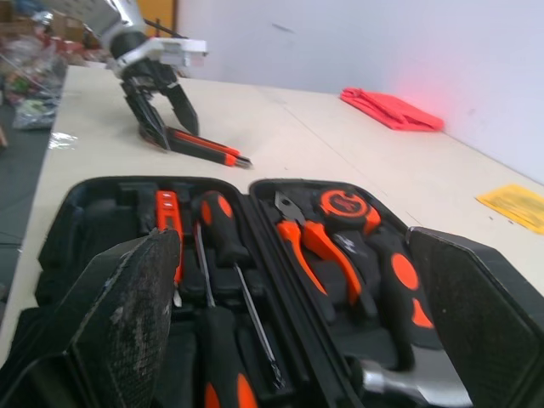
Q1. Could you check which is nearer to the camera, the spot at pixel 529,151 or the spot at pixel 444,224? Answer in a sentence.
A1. Between the spot at pixel 529,151 and the spot at pixel 444,224, the one that comes first in depth is the spot at pixel 444,224.

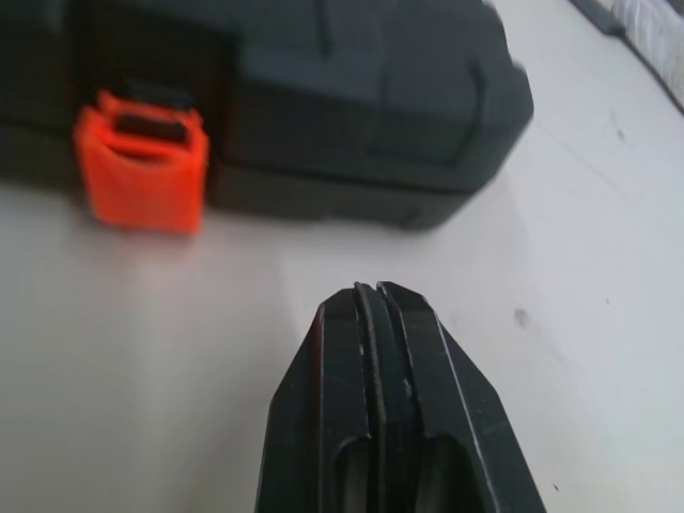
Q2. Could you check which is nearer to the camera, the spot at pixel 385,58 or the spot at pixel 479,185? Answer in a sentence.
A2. Between the spot at pixel 385,58 and the spot at pixel 479,185, the one that comes first in depth is the spot at pixel 385,58.

